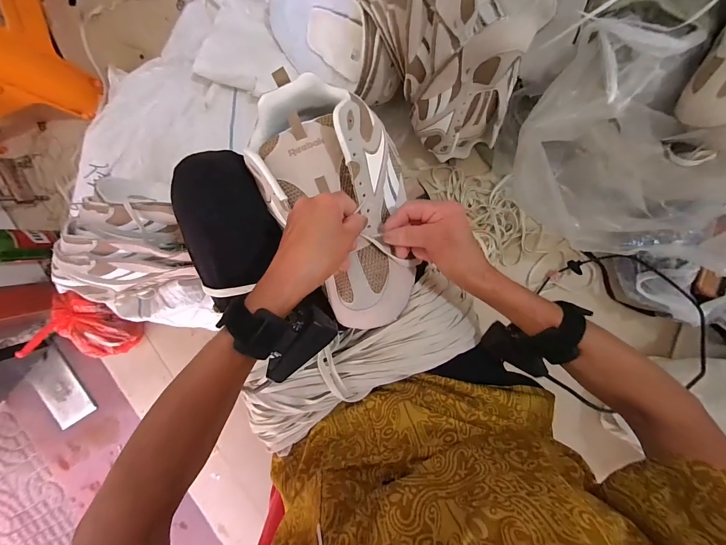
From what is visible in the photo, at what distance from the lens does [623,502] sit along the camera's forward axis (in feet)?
0.776

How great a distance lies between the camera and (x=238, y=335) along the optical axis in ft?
0.743

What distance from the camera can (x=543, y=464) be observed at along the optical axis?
9.47 inches

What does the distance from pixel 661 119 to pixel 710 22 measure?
12.7 centimetres

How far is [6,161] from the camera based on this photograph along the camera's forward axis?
71.3cm

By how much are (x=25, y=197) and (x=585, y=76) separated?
3.823 ft

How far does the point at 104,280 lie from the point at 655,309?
3.462ft

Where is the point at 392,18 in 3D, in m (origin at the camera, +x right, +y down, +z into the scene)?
(0.047, -0.411, 0.509)

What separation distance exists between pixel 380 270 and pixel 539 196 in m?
0.318

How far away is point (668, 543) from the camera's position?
0.202 metres

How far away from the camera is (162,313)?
0.628 metres

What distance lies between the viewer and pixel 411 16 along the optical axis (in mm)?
483

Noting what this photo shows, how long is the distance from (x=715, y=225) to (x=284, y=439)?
2.541 ft

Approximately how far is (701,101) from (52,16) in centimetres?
128.7

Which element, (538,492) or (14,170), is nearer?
(538,492)

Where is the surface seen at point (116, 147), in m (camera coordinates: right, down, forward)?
(-0.481, -0.243, 0.614)

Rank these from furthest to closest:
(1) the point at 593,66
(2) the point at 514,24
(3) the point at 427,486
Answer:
(1) the point at 593,66 > (2) the point at 514,24 > (3) the point at 427,486

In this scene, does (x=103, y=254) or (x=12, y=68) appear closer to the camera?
(x=103, y=254)

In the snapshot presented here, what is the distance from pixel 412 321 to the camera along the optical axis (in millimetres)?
343

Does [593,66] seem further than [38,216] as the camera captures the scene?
No

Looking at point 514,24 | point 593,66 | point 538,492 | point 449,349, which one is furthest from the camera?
point 593,66

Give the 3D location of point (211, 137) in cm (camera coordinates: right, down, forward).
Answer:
(-30.4, -27.1, 63.2)

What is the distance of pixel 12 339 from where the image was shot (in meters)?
0.771
